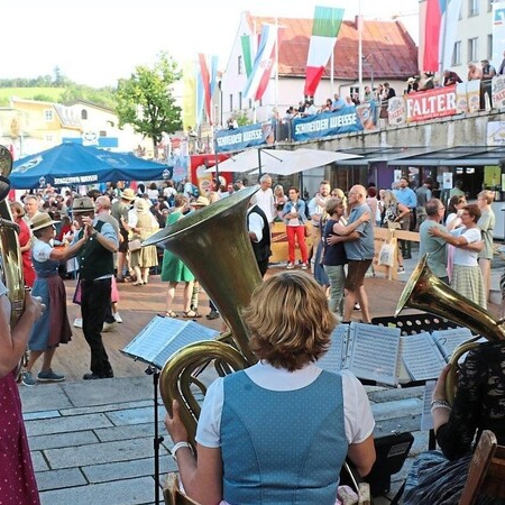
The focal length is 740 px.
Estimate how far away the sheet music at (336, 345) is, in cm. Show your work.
Edges: (348, 324), (326, 370)
Real size: about 22.0 cm
Size in pixels = sqrt((348 - 326)^2 + (370 - 324)^2) = 51 px
Distance from the camera = focal length * real size / size in pixels = 740 * 22.0 / 51 = 319.2 cm
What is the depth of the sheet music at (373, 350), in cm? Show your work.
Edges: (378, 325), (378, 383)
Real size: about 24.8 cm
Size in pixels = 383 - 325 = 58 px
Distance from the camera = focal length * real size / size in pixels = 740 * 24.8 / 58 = 316.4 cm
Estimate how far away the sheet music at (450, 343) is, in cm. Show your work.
Edges: (441, 354), (468, 330)
Real size: about 16.5 cm
Size in pixels = sqrt((468 - 441)^2 + (354 - 330)^2) = 36 px
Distance from the camera = focal length * real size / size in pixels = 740 * 16.5 / 36 = 339.2 cm
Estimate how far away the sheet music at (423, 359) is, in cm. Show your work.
Edges: (423, 332), (423, 380)
Real size: about 21.4 cm
Size in pixels = 380 - 332 = 48 px
Distance from the camera = focal length * real size / size in pixels = 740 * 21.4 / 48 = 329.9 cm
